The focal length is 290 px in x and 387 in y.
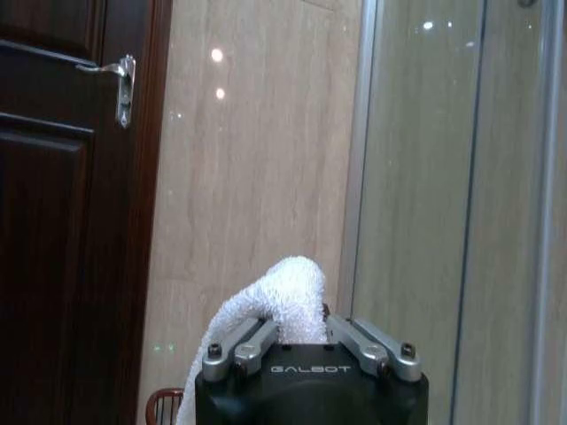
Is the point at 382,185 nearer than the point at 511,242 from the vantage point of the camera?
No

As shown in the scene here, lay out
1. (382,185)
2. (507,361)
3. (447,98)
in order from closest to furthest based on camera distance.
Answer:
(507,361)
(447,98)
(382,185)

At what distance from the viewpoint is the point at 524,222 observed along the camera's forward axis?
38.1 cm

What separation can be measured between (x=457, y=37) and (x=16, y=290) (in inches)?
42.88

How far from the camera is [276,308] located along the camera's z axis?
16.2cm

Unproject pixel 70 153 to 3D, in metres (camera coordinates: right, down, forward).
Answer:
(-0.578, -0.126, 0.752)

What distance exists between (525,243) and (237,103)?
2.058 ft

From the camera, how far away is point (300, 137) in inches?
30.48

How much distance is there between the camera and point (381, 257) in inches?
25.86

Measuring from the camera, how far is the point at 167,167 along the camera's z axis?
27.95 inches

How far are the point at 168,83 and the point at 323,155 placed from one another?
421mm

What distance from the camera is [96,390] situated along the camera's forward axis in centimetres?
76.8

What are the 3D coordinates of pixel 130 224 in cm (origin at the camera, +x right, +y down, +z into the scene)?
(-37.5, 1.3, 67.7)

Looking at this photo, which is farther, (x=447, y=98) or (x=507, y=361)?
(x=447, y=98)

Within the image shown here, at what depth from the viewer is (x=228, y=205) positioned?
73.8 centimetres

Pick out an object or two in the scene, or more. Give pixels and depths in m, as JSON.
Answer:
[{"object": "towel", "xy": [282, 297], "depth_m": 0.166}]

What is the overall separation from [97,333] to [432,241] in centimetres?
84.0

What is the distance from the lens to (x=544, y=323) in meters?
0.359
